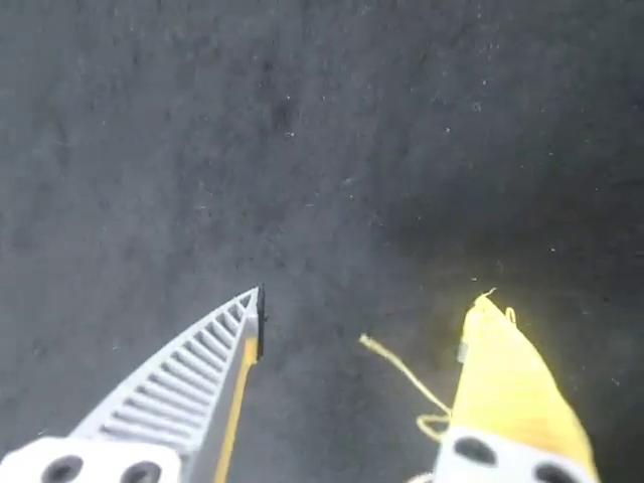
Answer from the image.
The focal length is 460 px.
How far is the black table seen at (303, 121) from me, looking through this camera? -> about 17.6 centimeters
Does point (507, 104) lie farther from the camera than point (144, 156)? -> nope
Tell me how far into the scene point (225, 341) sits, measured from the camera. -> about 10.9 centimeters
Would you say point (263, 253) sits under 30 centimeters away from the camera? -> yep
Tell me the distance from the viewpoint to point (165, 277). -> about 19.5 centimeters
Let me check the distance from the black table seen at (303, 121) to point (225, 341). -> about 9.7 centimeters
